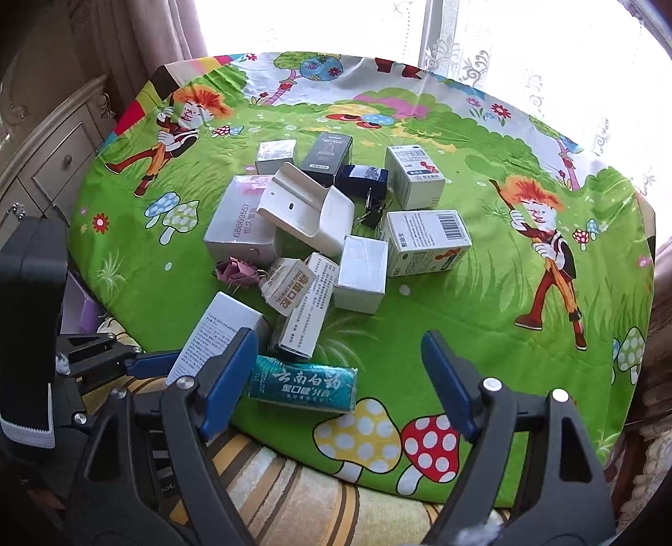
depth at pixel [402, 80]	0.421 m
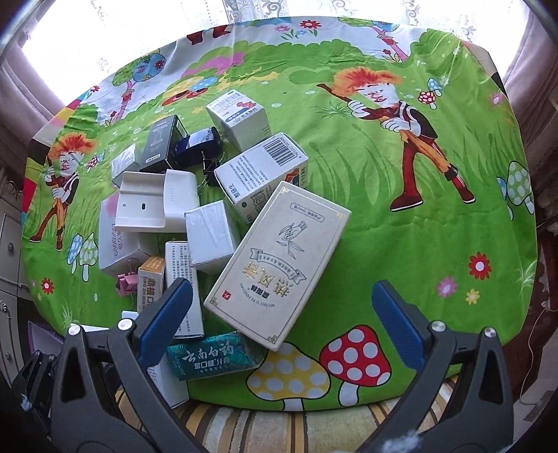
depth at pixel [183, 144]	0.210 m
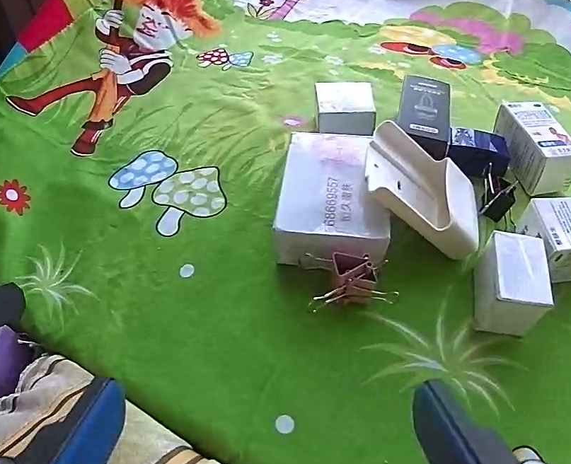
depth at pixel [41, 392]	0.194 m
